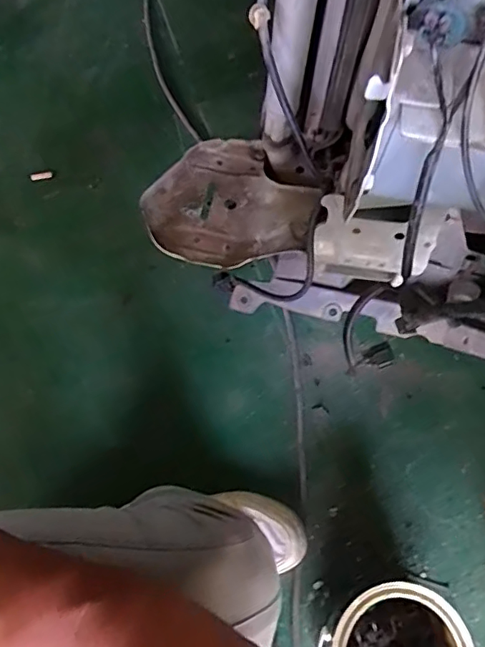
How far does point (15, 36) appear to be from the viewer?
1.03 metres

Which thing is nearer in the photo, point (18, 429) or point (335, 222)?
point (335, 222)

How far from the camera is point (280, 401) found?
833mm

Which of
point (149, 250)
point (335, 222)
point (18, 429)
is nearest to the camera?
point (335, 222)

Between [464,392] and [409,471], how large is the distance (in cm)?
15.6

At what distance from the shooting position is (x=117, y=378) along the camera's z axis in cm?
83.5

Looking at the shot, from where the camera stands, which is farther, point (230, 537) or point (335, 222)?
point (335, 222)

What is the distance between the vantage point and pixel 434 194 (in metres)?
0.40

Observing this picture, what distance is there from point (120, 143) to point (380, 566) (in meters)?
0.81

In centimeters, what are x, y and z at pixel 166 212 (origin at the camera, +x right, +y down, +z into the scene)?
(-9.0, -13.1, 62.9)

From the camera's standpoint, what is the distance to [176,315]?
2.861 ft

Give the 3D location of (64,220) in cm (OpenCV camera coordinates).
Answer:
(-30.0, -17.6, 90.3)

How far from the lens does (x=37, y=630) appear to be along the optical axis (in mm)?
229

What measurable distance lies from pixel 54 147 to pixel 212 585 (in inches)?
32.53

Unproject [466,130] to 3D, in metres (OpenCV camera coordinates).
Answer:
(0.133, -0.114, 0.310)

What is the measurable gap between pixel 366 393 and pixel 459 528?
9.15 inches

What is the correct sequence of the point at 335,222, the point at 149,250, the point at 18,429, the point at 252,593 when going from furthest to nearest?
the point at 149,250
the point at 18,429
the point at 335,222
the point at 252,593

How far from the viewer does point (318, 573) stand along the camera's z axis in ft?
2.52

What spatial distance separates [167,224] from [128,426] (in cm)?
34.5

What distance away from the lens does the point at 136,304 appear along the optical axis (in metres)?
0.87

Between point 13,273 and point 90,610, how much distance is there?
28.15 inches

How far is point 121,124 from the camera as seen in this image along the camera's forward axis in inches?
38.15

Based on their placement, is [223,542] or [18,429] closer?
[223,542]
